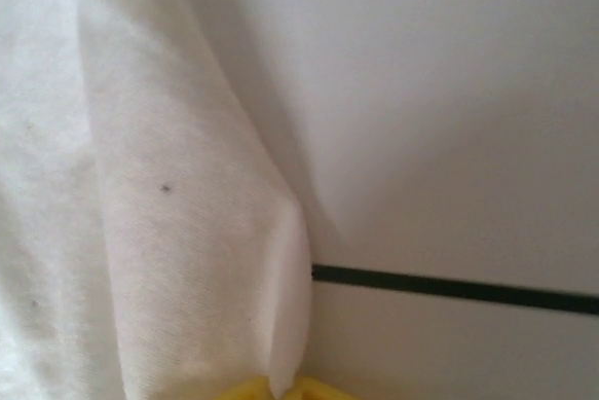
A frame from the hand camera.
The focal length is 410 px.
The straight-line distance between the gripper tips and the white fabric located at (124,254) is 5.2 centimeters.
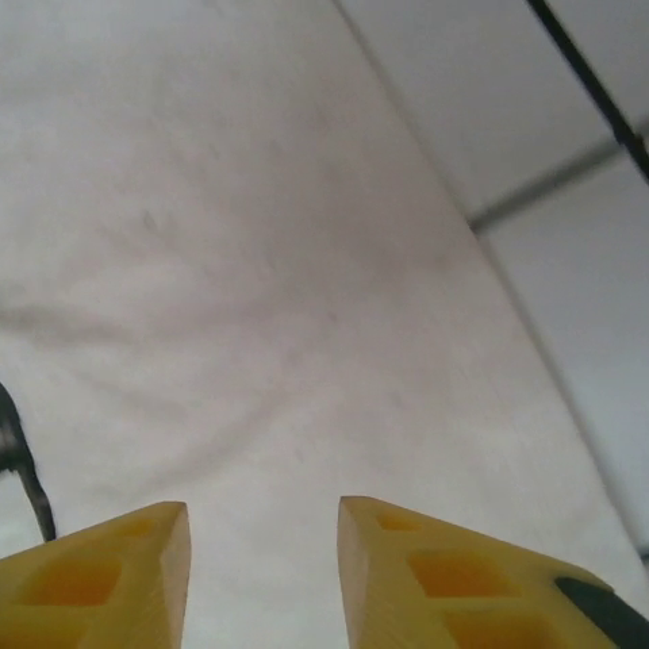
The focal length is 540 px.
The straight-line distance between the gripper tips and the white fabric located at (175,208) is 14.0 centimeters.
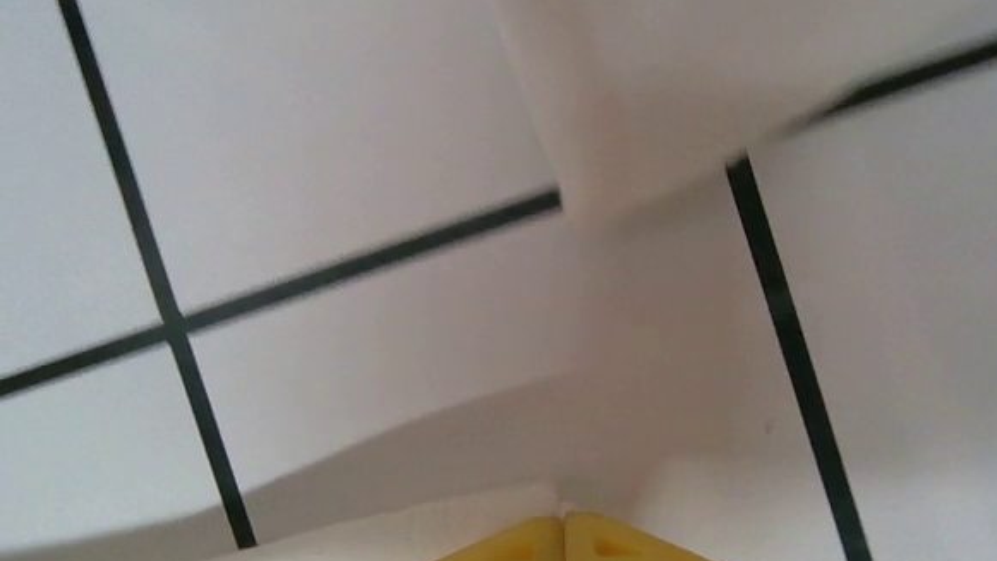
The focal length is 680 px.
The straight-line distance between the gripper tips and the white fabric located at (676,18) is 7.3 centimeters.
